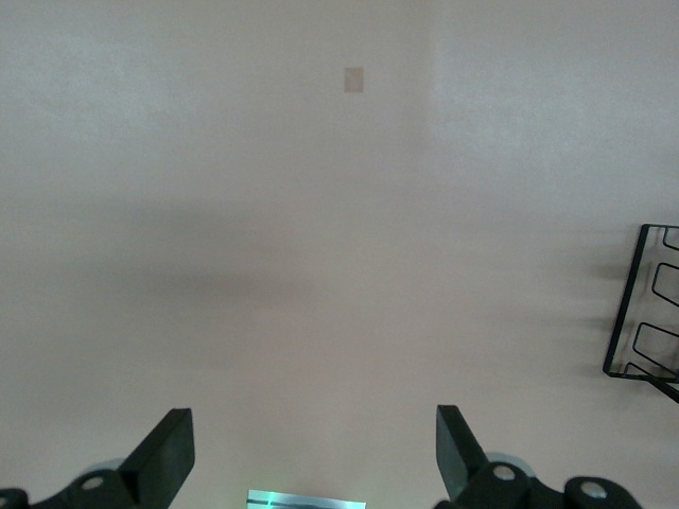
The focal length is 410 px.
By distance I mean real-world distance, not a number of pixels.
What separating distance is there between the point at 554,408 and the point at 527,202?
1.060 ft

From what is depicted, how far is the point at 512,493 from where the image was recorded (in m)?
0.10

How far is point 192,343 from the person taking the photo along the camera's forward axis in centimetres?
61.1

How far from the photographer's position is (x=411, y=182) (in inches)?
21.52

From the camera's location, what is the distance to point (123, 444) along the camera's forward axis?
2.155 ft

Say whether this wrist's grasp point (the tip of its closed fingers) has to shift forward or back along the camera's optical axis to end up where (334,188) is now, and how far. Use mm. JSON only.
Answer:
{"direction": "forward", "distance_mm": 386}

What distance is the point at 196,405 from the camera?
63.6cm

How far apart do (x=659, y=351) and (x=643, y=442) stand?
155 millimetres

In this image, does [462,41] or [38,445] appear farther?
[38,445]

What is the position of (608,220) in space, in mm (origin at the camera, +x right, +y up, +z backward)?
(360, 53, -553)

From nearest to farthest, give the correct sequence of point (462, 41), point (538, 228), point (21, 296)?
1. point (462, 41)
2. point (538, 228)
3. point (21, 296)

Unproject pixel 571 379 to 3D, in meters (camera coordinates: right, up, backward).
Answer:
(0.342, -0.180, -0.611)

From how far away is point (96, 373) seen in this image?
62.7 cm

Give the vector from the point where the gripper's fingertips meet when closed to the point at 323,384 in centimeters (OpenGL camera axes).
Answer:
(-2.0, -12.8, -45.8)

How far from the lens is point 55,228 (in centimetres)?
57.3

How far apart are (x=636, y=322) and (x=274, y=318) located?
0.52m

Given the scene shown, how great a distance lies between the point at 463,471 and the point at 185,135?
53.6 cm

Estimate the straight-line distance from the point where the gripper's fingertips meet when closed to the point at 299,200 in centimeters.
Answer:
41.9

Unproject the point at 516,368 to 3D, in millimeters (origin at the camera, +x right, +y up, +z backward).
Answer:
(258, -163, -609)

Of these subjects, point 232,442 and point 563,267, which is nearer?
point 563,267

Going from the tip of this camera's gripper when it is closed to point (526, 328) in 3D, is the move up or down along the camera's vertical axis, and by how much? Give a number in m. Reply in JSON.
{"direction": "down", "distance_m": 0.038}

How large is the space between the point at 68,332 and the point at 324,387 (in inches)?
15.46

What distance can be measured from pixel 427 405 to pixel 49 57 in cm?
70.3

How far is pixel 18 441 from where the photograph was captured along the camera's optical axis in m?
0.66

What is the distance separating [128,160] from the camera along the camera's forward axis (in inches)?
21.57

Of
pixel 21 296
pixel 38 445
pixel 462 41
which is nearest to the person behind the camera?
pixel 462 41
